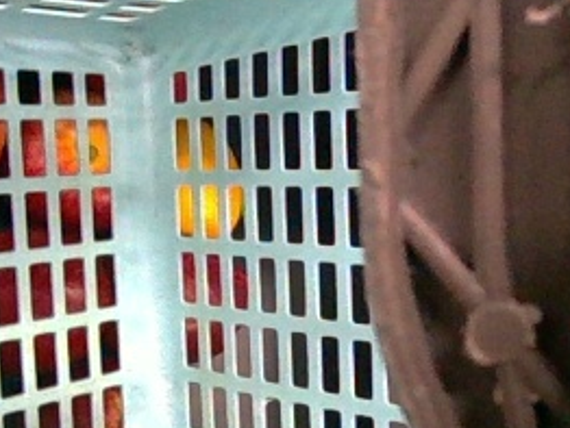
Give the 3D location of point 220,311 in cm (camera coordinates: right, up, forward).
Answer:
(-2.5, -3.9, 35.6)

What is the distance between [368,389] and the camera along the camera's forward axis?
1.032ft

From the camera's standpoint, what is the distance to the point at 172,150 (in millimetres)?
361

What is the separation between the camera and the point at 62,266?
1.174 ft

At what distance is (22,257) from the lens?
1.128ft

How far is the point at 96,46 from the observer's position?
0.355 meters

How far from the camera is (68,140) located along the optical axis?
0.360 meters

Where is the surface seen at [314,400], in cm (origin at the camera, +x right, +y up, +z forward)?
(1.1, -6.9, 32.3)

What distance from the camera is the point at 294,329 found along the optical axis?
1.075ft

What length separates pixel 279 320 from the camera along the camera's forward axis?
13.06 inches

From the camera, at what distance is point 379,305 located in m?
0.074

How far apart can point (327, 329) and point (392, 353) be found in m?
0.243

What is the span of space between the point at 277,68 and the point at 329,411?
0.127 metres

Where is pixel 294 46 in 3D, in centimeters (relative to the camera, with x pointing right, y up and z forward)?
(0.4, 5.9, 30.8)
